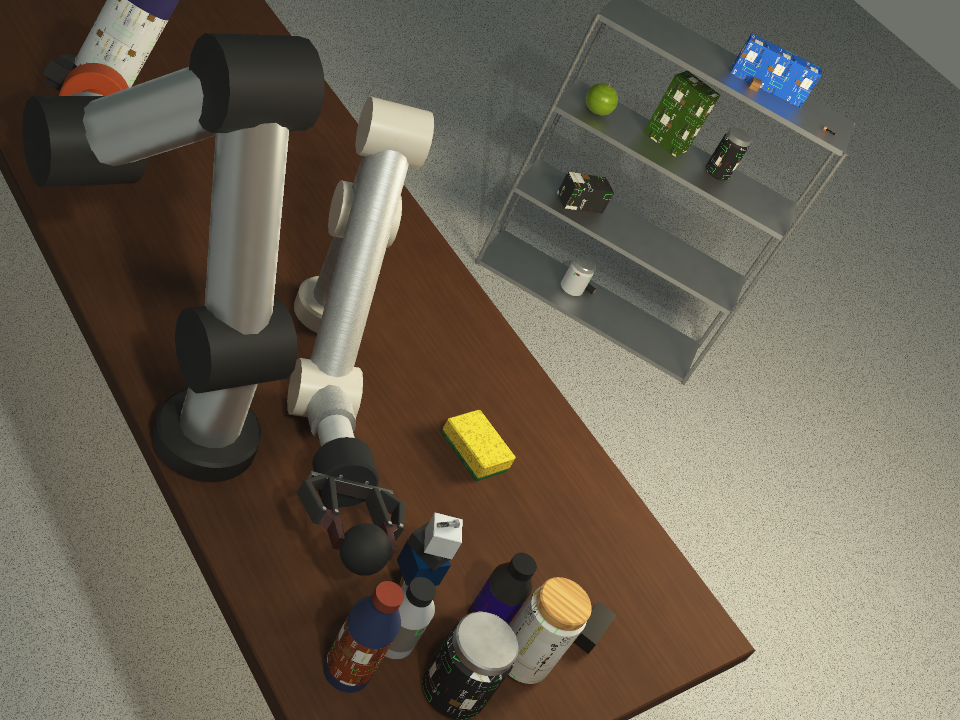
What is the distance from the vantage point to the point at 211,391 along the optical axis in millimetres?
1283

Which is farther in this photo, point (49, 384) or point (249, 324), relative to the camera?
point (49, 384)

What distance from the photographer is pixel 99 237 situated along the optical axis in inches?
61.98

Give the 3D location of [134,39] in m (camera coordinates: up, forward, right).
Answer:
(0.408, 1.456, -0.440)

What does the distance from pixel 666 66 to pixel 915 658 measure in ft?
8.185

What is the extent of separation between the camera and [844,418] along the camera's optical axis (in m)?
3.116

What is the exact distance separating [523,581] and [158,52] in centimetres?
117.0

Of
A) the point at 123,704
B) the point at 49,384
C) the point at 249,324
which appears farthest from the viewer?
the point at 49,384

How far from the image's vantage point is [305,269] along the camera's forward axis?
168.6 centimetres

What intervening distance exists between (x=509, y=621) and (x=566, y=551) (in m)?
0.182

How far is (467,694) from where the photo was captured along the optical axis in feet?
3.980

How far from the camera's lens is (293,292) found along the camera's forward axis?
164.2cm

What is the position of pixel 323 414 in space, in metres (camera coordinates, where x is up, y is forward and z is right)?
(-0.067, 1.394, -0.191)

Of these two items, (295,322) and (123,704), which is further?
(123,704)

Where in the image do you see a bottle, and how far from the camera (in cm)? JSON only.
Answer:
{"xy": [413, 616], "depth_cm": 123.0}

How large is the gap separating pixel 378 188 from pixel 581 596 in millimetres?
551

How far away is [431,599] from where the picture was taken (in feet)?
4.015

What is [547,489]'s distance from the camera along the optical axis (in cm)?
155.3
